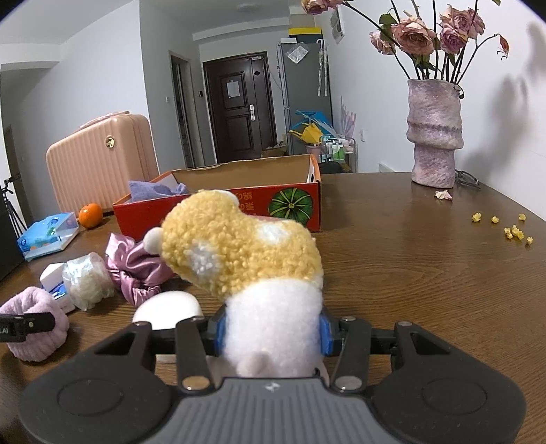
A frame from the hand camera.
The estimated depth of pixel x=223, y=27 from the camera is 357.8 cm.
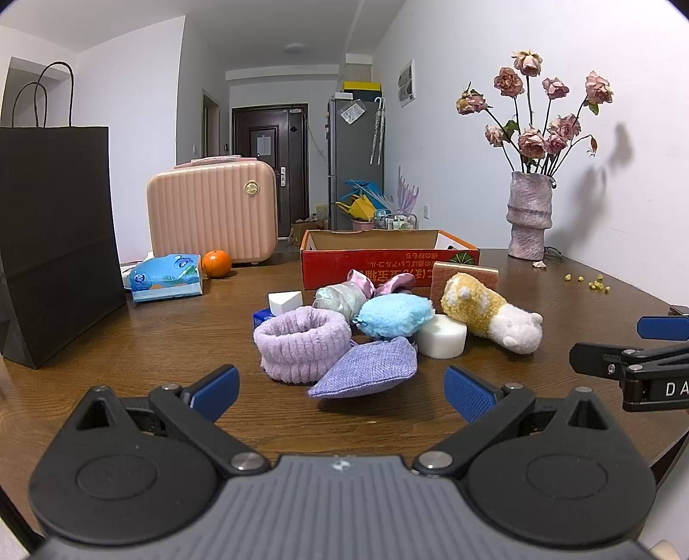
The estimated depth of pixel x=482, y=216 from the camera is 143.3 cm.
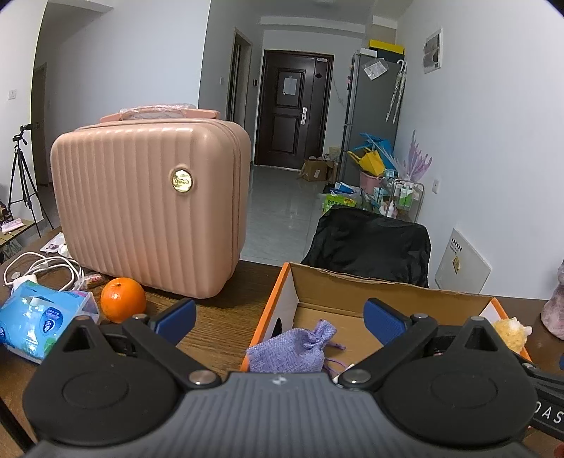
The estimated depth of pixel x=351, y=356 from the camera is 29.4 cm.
